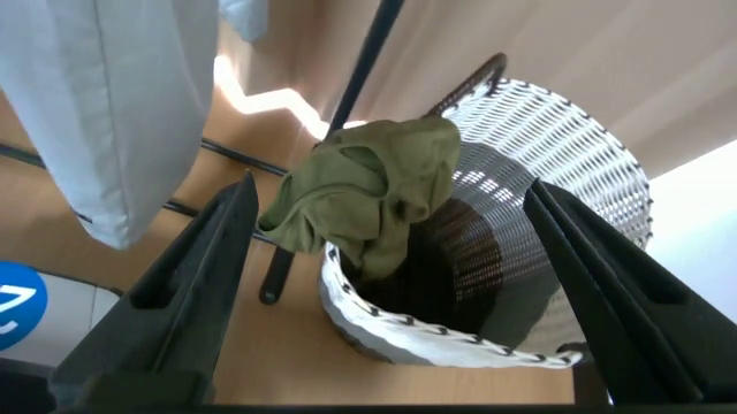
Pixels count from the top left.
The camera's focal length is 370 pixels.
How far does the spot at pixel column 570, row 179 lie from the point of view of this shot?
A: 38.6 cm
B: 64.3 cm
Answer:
B
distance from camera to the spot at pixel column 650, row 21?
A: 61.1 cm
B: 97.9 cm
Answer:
A
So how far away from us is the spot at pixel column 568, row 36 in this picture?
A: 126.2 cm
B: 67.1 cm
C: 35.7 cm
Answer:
B
